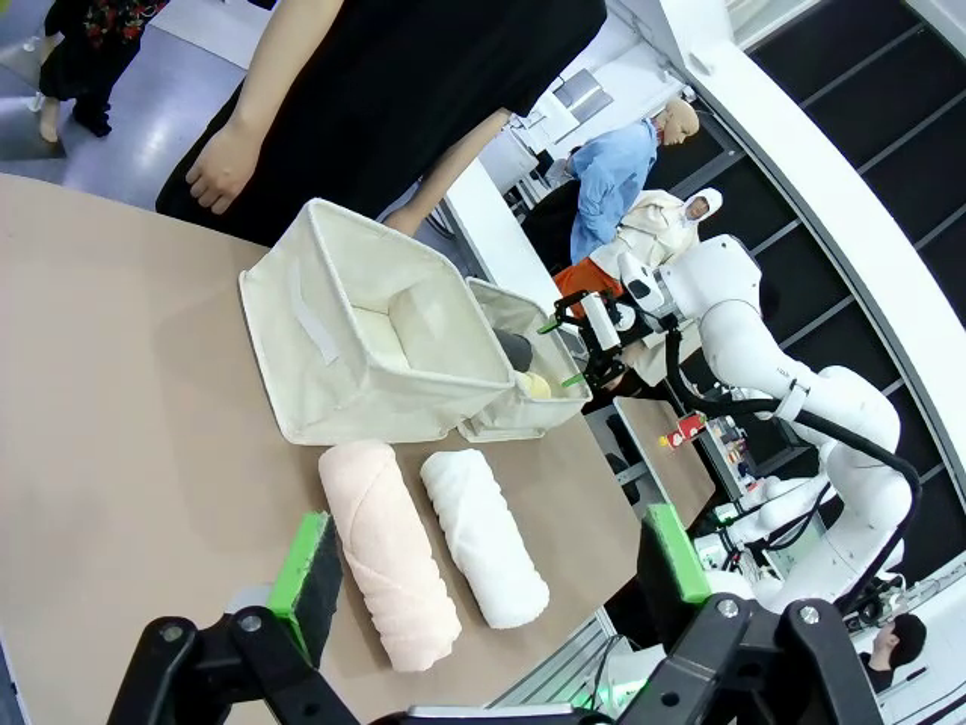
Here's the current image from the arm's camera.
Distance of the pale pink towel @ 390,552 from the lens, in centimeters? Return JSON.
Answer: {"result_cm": 45.3}
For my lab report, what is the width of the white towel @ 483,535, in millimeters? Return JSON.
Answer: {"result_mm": 83}
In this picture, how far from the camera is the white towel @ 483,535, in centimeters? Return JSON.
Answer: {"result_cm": 57.9}
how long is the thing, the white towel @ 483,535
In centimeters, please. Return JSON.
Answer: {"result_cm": 21.5}
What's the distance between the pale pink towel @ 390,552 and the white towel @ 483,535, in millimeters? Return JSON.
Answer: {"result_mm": 152}
